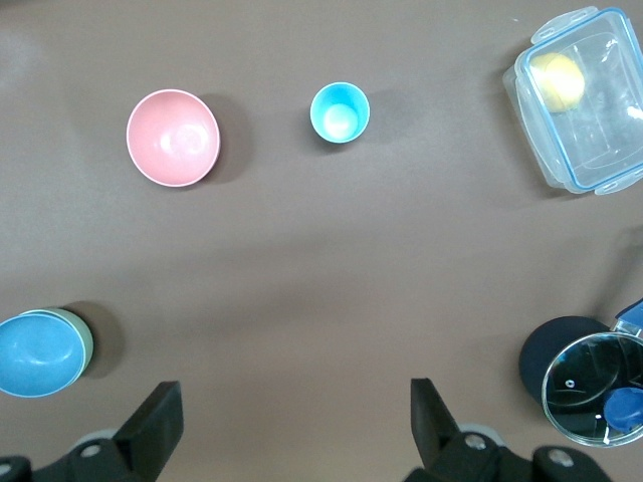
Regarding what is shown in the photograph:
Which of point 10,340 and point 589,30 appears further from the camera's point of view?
point 10,340

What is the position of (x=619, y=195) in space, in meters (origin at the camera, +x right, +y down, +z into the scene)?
(0.438, -0.070, 0.571)

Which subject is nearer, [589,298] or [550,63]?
[550,63]

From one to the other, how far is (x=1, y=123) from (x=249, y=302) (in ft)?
1.585

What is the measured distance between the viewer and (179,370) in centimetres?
65.8

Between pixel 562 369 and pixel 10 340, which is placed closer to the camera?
pixel 562 369

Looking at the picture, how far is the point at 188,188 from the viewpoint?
1.995ft

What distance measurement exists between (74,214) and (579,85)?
0.777 metres

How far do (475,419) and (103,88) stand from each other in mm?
794

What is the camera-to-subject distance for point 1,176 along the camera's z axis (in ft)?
2.038

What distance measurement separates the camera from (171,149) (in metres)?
0.590

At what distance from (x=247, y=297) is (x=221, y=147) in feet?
0.790

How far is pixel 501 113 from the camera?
22.17 inches

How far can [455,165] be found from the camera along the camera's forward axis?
579 mm

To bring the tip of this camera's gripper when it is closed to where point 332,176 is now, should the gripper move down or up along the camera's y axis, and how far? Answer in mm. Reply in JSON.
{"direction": "up", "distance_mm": 161}

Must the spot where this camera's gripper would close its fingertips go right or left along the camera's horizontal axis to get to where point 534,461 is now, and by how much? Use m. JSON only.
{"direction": "right", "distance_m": 0.065}

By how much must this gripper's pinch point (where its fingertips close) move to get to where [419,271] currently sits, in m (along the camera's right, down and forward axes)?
(0.160, -0.014, 0.443)

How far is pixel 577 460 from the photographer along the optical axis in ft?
0.306

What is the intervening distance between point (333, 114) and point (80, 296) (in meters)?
0.511

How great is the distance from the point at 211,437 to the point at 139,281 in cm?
29.8

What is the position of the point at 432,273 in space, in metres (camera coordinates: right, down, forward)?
(0.169, 0.048, 0.607)

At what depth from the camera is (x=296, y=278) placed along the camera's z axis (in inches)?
24.43

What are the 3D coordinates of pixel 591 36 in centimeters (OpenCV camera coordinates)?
(35.2, -27.2, 50.8)

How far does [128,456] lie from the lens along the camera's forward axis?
11.0cm

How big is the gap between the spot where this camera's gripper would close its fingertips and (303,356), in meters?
0.494
